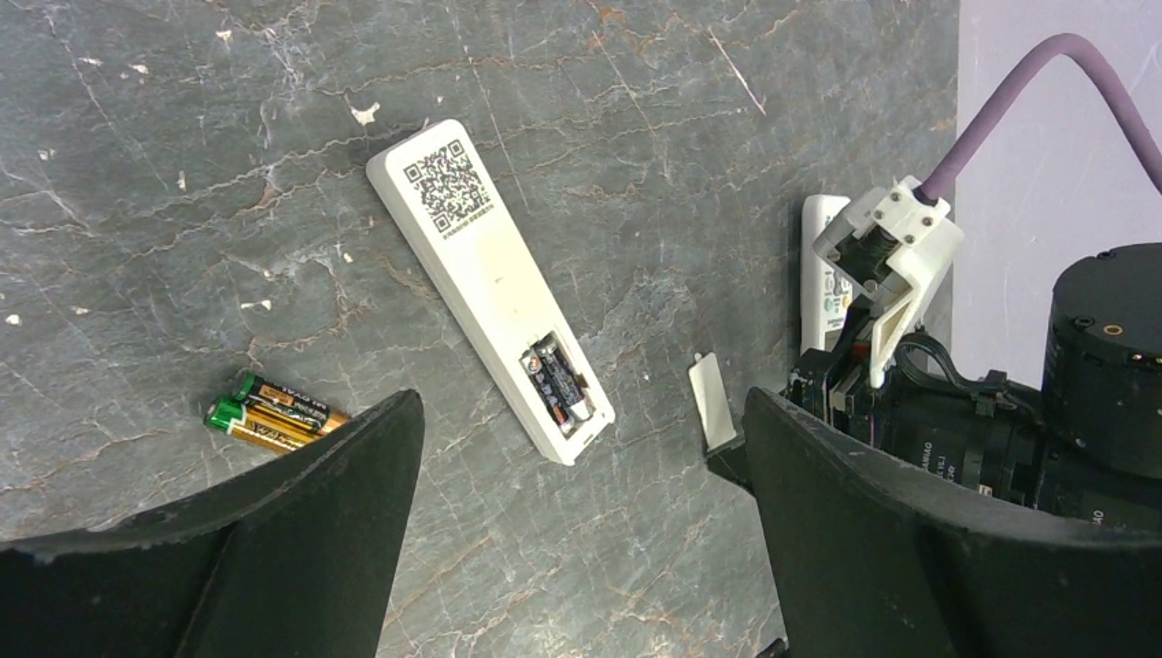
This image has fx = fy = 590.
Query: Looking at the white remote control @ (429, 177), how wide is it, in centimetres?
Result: 3.8 cm
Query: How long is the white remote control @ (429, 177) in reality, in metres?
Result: 0.147 m
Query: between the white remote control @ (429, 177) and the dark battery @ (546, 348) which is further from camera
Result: the dark battery
